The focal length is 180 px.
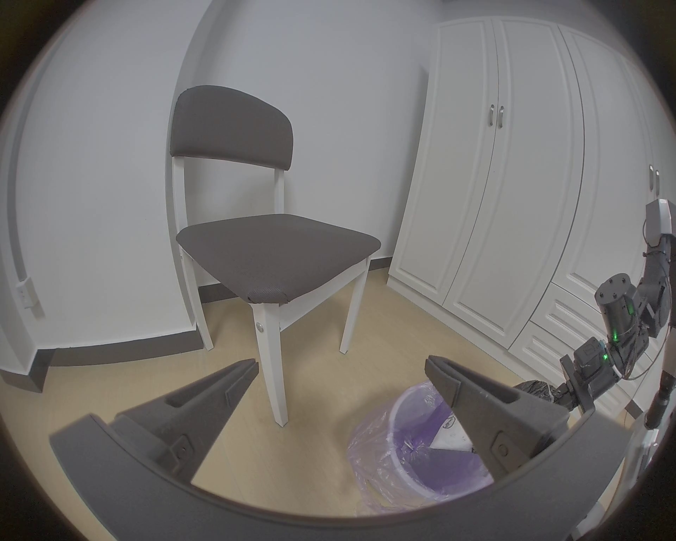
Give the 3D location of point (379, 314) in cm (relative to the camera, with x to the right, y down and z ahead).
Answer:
(21.3, 21.8, 90.0)

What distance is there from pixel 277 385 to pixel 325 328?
1.556 feet

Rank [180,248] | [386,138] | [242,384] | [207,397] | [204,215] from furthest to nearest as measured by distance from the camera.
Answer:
1. [386,138]
2. [204,215]
3. [180,248]
4. [242,384]
5. [207,397]

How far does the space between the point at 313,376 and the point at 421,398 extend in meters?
0.356

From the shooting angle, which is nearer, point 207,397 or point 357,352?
point 207,397

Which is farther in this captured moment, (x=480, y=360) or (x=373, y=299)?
(x=373, y=299)

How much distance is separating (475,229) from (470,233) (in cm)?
3.3

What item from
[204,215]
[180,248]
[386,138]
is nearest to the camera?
[180,248]

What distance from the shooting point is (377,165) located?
978 millimetres

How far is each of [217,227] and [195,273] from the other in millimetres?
472

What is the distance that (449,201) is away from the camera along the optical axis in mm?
765

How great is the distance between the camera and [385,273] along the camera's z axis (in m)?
1.385

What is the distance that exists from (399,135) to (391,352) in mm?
1238

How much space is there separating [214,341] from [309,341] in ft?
1.192

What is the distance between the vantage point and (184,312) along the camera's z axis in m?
0.454

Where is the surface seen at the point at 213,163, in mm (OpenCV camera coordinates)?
(-471, -412, 546)

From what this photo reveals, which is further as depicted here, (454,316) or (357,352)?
(454,316)

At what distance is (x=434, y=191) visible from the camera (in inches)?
32.12

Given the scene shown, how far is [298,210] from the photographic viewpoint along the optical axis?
0.841m

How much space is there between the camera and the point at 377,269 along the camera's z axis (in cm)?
141.5

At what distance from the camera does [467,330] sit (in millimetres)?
773

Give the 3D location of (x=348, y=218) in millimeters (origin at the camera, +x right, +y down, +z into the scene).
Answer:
(66, -311, 1035)

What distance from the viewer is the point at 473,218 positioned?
68.7 centimetres
